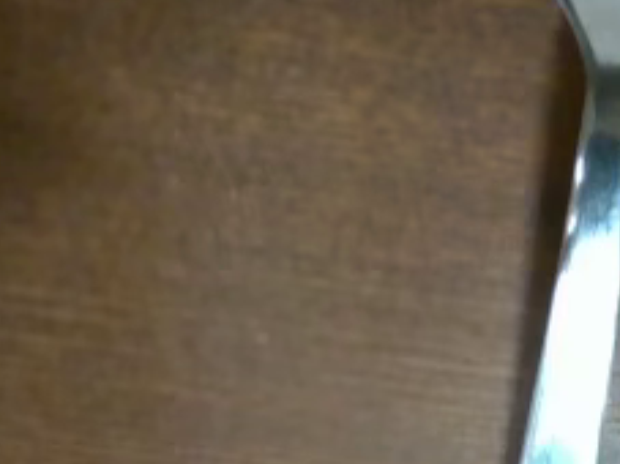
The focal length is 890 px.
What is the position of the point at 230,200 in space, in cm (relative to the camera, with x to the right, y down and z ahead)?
(-1.0, -0.4, 12.9)

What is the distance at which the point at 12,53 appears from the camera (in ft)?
0.42

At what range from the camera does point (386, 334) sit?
0.13 metres

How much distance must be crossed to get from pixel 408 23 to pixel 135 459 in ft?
0.27

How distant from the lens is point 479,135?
0.12 m

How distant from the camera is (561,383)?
0.13 m

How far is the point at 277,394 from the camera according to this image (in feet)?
0.46

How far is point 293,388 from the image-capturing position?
5.44 inches

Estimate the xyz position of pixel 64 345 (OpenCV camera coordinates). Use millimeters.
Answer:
(-35, 17, 144)

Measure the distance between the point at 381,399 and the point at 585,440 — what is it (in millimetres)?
32

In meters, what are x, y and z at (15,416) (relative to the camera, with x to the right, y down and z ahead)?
(-0.044, 0.029, 0.151)

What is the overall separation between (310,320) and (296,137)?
28 millimetres

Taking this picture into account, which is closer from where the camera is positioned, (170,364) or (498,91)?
(498,91)

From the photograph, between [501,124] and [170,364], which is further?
[170,364]

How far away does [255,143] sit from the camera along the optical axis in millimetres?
125

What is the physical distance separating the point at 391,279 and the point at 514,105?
31mm

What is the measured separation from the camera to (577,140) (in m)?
0.11

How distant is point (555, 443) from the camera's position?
130 millimetres

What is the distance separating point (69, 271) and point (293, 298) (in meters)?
0.03

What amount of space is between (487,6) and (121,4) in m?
0.05
